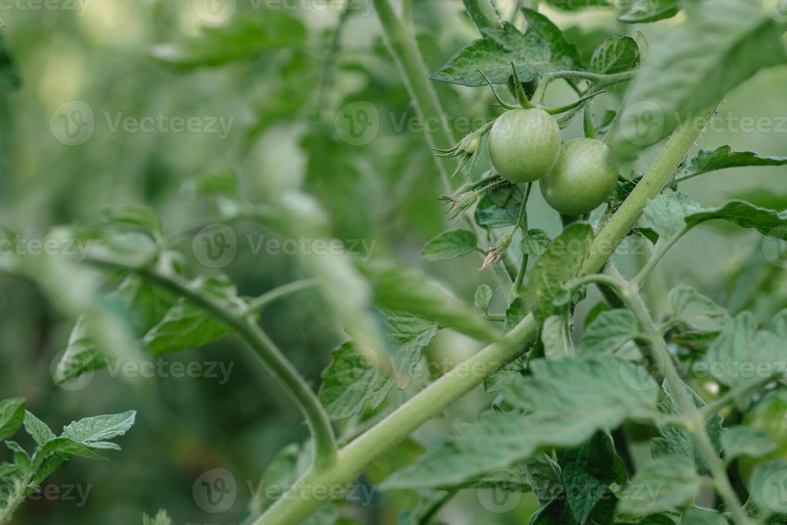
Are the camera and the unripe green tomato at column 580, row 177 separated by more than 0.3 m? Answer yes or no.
yes
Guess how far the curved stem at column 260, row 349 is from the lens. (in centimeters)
39.9 cm
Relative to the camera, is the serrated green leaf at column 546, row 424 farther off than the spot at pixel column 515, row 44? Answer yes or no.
no
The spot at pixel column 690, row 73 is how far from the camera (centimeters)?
33.8 cm
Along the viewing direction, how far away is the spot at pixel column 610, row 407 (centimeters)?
35.6 cm
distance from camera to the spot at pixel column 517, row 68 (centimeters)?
44.6 cm
